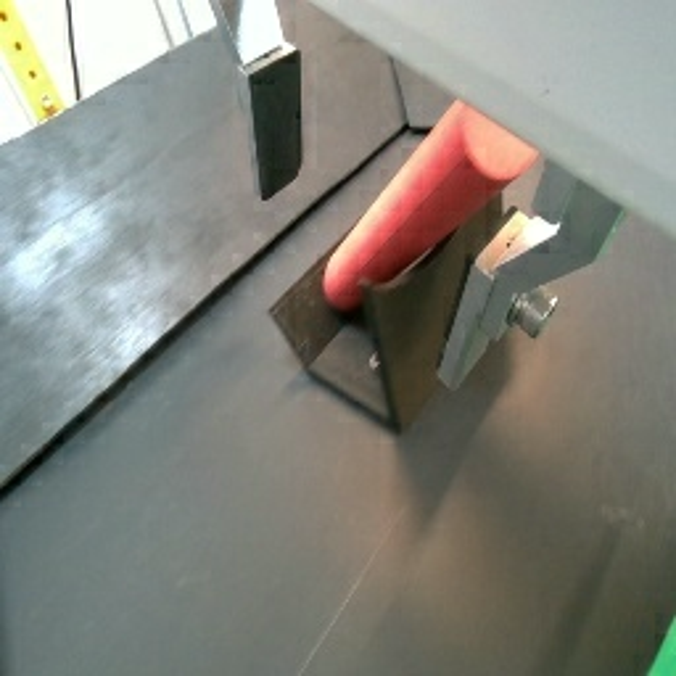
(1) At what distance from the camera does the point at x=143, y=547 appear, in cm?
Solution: Its depth is about 23.5cm.
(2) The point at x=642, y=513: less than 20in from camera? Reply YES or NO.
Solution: YES
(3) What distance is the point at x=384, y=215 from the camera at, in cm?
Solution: The depth is 21.5cm.
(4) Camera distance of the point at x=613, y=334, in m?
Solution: The point at x=613, y=334 sits about 0.225m away.
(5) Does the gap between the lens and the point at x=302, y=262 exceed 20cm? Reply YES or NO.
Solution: YES
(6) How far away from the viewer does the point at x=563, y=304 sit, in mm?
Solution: Its depth is about 249mm.
